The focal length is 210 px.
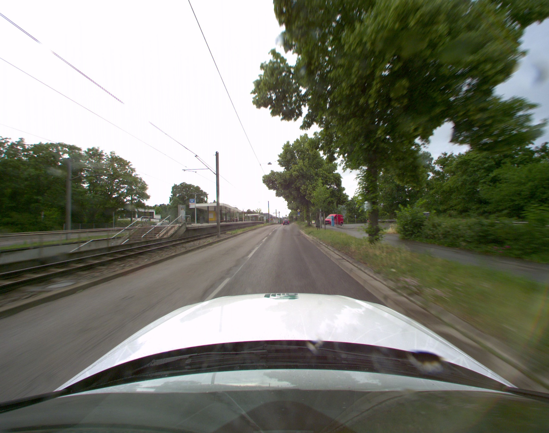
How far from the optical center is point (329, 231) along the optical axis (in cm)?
1708

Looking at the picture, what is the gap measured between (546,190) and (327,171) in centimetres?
1882

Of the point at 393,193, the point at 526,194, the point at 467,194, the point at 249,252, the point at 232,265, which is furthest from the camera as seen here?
the point at 393,193

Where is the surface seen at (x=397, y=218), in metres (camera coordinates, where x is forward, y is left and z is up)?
(12.93, -7.49, -0.21)

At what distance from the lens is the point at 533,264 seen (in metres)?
5.42

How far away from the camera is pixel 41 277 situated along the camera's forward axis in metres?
5.26

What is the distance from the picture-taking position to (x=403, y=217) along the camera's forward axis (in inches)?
492

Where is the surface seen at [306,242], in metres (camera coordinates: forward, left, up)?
(12.87, -1.75, -1.70)

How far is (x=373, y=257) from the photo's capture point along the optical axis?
6030 millimetres

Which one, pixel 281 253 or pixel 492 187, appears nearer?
pixel 281 253

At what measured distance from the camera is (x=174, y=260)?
7889mm

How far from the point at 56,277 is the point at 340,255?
853cm

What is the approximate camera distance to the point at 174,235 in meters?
16.9

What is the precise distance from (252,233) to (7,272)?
632 inches

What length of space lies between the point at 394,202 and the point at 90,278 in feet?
167

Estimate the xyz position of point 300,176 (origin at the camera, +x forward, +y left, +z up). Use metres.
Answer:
(25.99, -2.79, 4.88)

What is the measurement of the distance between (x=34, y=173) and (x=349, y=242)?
38.4m

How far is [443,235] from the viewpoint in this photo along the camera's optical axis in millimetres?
9867

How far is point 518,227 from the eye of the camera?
6486 mm

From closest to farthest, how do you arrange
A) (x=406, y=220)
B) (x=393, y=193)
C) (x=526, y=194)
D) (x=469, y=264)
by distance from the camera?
(x=469, y=264) → (x=406, y=220) → (x=526, y=194) → (x=393, y=193)

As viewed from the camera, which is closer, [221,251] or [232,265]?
[232,265]

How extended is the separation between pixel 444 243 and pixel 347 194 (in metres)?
19.5

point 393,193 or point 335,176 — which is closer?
point 335,176
